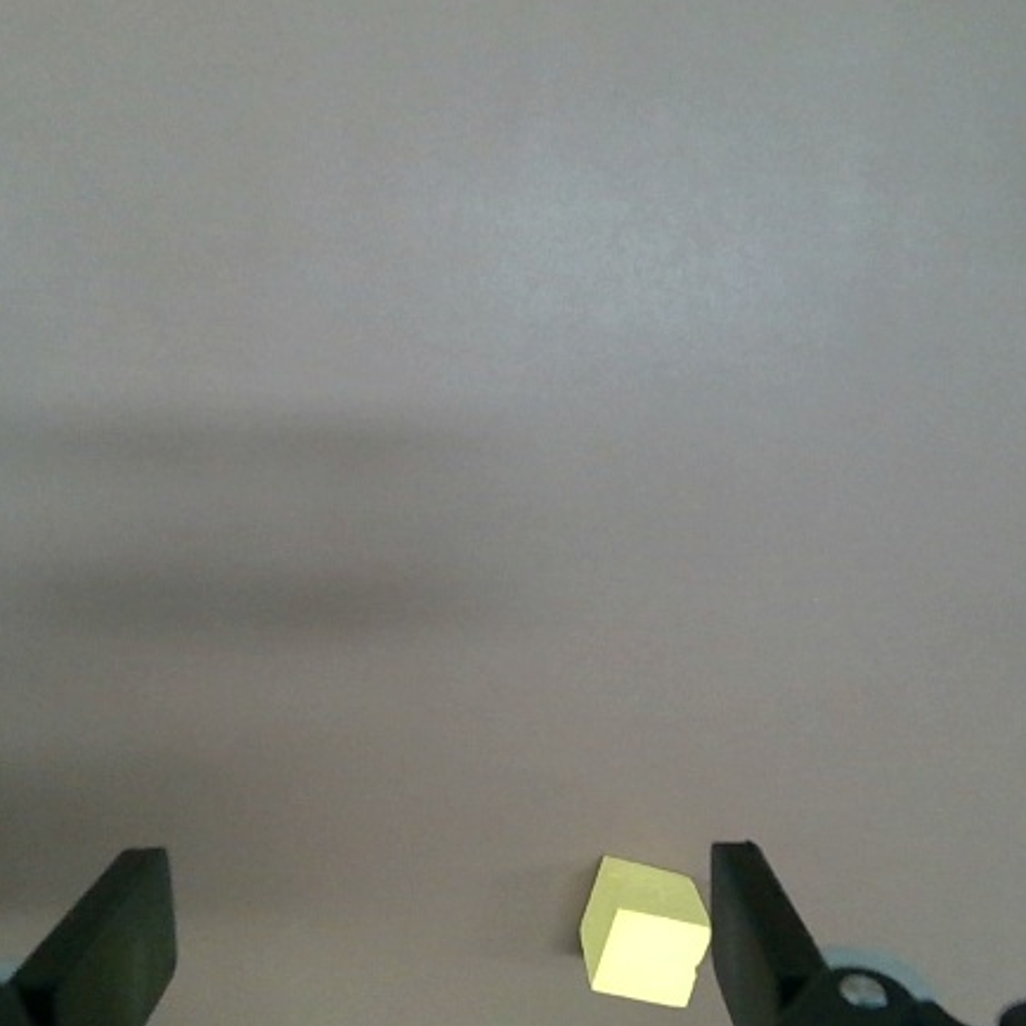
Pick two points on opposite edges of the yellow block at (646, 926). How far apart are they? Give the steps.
Actual size ≈ 7.9 cm
Edges: (629, 996), (660, 870)
Apparent size = √((660 − 629)² + (996 − 870)²) = 130 px
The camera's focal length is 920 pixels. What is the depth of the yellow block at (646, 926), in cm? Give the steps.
Depth = focal length × actual size / apparent size = 920 × 7.9 / 130 = 55.9 cm
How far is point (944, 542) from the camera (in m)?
0.570
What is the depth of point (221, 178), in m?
0.511
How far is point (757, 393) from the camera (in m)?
0.547
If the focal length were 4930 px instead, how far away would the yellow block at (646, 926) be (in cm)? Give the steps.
Depth = focal length × actual size / apparent size = 4930 × 7.9 / 130 = 299.6 cm
